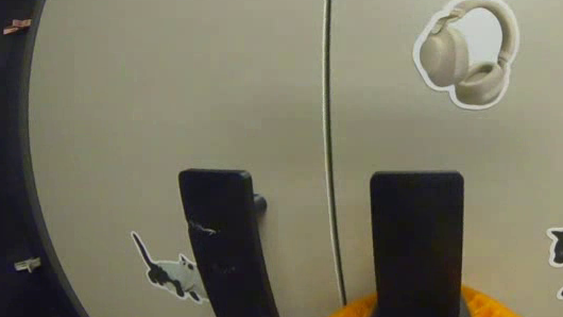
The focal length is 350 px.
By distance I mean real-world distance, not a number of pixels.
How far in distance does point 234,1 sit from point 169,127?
7.3 centimetres

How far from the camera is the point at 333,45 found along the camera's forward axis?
131mm

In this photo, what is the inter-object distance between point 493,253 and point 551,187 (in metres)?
0.041

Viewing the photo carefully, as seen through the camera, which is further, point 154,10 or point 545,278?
point 154,10

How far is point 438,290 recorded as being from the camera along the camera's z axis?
0.096 m

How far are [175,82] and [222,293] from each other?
10.8 centimetres

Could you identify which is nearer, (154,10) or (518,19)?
(518,19)

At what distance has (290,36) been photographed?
13.8 centimetres

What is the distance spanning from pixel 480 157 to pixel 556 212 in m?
0.045

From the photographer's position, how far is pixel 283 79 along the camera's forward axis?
0.462 ft

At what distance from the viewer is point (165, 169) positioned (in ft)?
0.558

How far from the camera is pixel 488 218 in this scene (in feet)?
0.385

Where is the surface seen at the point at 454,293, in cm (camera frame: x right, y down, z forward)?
(5.2, 5.2, 9.5)

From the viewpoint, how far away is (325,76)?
0.134 meters

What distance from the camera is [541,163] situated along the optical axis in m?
0.106

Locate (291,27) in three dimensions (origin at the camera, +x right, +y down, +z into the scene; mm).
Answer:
(1, -62, 137)

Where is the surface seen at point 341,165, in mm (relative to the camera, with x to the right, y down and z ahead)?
(24, 3, 136)

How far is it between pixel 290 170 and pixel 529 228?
0.345 ft

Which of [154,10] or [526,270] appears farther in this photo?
[154,10]

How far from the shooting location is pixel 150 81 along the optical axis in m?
0.168
